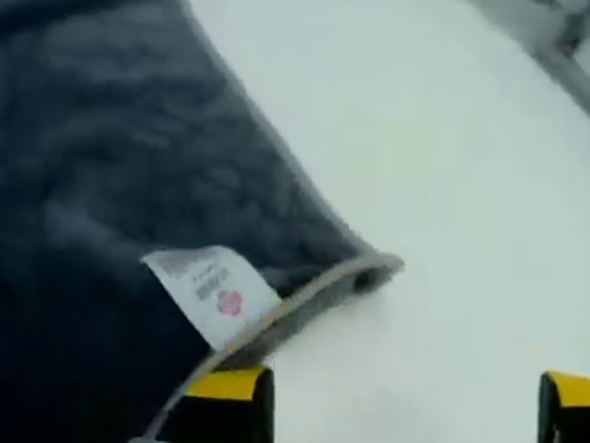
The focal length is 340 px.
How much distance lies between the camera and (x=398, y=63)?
295mm

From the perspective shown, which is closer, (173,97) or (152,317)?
(152,317)

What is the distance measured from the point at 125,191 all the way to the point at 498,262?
0.221m

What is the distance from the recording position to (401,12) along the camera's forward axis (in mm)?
397

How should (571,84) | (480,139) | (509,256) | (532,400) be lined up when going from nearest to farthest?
(532,400) < (509,256) < (480,139) < (571,84)

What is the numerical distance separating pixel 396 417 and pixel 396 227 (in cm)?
10.2

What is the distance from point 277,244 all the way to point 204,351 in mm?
57

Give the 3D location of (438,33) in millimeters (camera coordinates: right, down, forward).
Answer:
(186, -270, 400)

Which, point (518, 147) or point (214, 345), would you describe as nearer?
point (214, 345)

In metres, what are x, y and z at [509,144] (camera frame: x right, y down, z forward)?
(0.211, -0.080, 0.288)

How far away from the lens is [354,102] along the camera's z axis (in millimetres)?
236

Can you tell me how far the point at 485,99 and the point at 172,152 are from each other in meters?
0.335

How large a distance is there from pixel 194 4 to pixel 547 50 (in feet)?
6.482

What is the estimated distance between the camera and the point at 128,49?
0.193 m

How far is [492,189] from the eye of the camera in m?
0.234

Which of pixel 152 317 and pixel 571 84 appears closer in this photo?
pixel 152 317

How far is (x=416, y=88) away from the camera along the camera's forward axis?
27.9cm

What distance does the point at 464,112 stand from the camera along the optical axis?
0.945ft

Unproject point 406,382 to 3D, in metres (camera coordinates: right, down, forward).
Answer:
(0.047, 0.074, 0.137)

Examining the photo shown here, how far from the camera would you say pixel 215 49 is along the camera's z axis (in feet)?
0.723

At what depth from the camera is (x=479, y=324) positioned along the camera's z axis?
0.164 meters

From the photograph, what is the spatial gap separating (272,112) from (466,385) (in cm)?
18.9

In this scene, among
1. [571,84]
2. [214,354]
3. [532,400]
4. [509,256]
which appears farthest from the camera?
[571,84]
